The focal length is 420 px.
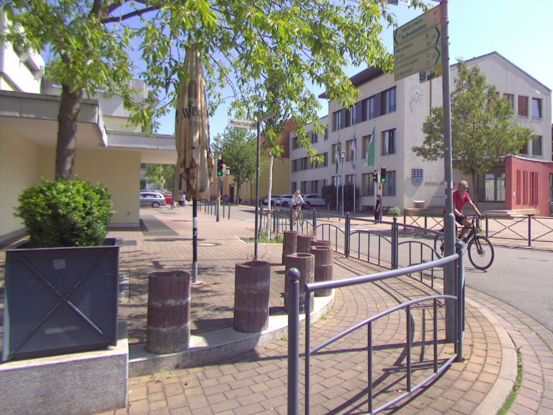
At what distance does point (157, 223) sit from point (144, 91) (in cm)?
998

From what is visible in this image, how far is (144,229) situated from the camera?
15136 mm

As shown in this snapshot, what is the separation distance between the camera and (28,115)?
876 centimetres

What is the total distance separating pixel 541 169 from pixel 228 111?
31985mm

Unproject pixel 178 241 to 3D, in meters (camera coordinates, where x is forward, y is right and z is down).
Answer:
(11.22, -2.48, 0.83)

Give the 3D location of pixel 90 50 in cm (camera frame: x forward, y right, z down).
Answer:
(322, -136, -112)

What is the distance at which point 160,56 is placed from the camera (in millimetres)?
3120

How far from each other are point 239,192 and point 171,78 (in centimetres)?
6772

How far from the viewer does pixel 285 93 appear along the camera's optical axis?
23.3 ft

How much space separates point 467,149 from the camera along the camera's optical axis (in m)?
18.2

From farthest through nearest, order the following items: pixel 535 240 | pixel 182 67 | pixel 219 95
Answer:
pixel 535 240, pixel 219 95, pixel 182 67

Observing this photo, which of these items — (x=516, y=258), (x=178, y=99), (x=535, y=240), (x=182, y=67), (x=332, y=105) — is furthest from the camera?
(x=332, y=105)

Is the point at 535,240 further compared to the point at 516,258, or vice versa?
the point at 535,240

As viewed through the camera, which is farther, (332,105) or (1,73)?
(332,105)

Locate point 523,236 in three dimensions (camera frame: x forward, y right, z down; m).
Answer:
(16.40, 10.19, 1.17)

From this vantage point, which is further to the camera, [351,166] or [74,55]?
[351,166]

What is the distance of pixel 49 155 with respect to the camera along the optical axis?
1507 cm

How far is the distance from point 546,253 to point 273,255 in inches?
332

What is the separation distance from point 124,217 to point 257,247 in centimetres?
735

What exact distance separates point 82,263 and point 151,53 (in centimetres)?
597

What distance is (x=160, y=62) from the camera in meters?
3.66

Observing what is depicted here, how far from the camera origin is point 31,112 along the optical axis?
879 cm

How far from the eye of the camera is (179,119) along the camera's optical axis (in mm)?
6240
